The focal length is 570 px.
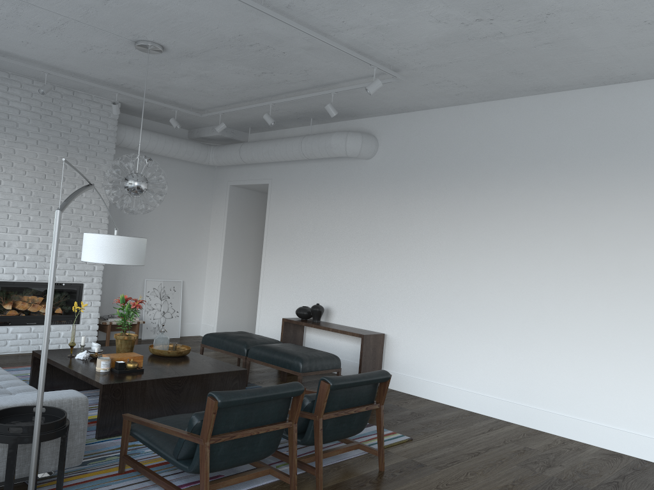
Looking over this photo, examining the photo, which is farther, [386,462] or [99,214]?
[99,214]

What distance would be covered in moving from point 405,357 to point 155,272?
4.14m

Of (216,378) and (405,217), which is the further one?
(405,217)

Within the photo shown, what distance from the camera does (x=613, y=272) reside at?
4984mm

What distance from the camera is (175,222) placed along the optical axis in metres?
8.72

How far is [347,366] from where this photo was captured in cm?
697

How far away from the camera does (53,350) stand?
5.03m

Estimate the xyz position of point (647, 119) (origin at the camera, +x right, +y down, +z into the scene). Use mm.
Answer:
(2766, -1084, 4891)

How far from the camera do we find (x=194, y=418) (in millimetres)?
3028

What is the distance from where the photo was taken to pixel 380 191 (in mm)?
6845

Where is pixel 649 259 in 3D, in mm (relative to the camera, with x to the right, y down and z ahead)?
(2734, 122, 4797)

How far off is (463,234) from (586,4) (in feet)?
9.13

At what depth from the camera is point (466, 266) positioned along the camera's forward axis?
5973 millimetres

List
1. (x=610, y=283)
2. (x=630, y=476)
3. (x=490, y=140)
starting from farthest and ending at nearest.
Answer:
1. (x=490, y=140)
2. (x=610, y=283)
3. (x=630, y=476)

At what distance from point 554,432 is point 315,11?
13.8 feet

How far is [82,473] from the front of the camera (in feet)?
11.2

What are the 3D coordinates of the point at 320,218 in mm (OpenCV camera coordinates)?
(-89, -351, 7503)

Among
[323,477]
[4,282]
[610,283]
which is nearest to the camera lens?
[323,477]

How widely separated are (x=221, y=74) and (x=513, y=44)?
2.92m

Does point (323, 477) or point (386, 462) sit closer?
point (323, 477)

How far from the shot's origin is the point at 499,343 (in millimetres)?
5659

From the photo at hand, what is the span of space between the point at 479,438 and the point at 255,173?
514 cm

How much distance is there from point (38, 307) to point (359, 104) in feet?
14.8
